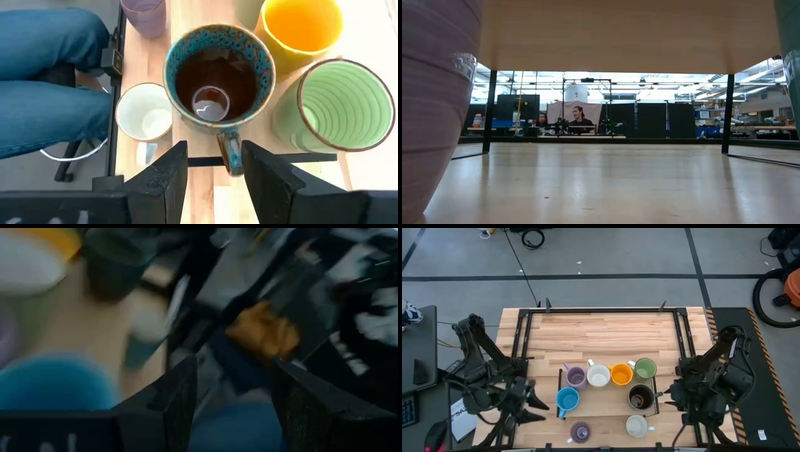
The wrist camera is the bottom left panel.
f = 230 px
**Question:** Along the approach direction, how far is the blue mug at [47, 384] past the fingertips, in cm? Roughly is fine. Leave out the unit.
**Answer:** 7

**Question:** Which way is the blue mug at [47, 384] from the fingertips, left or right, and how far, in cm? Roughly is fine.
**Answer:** left: 15

